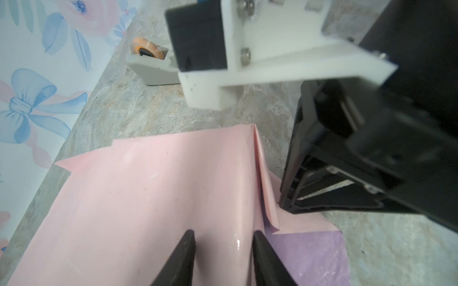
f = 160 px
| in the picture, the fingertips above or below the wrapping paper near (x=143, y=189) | below |
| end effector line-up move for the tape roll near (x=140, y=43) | 5.2 inches to the left, 4.3 inches up |
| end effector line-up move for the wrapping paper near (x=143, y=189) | 2.5 inches to the left, 0.1 inches up |
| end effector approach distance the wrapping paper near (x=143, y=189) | 1.4 inches |
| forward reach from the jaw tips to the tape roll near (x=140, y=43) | 9.0 inches |
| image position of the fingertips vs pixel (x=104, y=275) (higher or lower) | higher |
